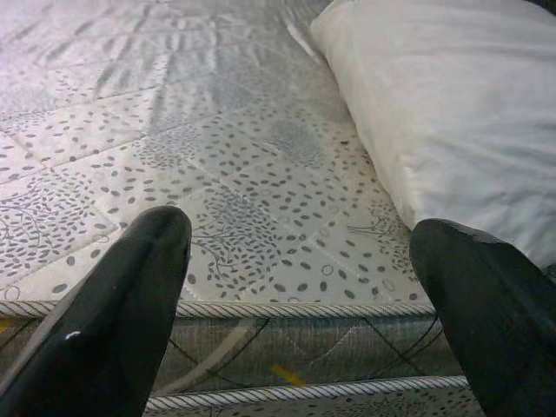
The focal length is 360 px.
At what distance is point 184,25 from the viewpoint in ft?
2.301

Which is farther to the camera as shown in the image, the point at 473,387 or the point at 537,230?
the point at 537,230

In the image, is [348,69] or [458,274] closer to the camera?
[458,274]

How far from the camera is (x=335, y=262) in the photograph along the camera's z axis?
0.934 ft

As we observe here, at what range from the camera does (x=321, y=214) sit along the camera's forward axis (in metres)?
0.330

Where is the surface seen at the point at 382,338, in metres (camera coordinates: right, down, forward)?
(0.071, 0.095, 0.260)

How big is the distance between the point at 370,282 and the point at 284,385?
0.100 meters

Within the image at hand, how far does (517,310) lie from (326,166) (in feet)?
1.138

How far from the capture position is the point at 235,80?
537 mm

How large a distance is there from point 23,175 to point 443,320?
0.341 metres

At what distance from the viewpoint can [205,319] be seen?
0.232 meters

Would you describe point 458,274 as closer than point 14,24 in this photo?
Yes

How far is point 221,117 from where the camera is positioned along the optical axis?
0.437 meters

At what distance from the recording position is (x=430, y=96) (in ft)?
1.032

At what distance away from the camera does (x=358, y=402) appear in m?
0.291

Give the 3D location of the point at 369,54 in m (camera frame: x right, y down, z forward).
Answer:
(0.102, -0.186, 0.427)

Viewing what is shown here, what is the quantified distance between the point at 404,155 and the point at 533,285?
259mm

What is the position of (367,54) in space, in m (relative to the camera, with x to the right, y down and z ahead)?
(0.100, -0.189, 0.434)

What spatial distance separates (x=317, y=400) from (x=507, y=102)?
0.282 meters

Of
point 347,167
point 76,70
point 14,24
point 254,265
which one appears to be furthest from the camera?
point 14,24

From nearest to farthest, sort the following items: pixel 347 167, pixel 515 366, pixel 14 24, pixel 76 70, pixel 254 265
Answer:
pixel 515 366 < pixel 254 265 < pixel 347 167 < pixel 76 70 < pixel 14 24

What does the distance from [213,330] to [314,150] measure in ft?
0.846

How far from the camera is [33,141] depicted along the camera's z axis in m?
0.336
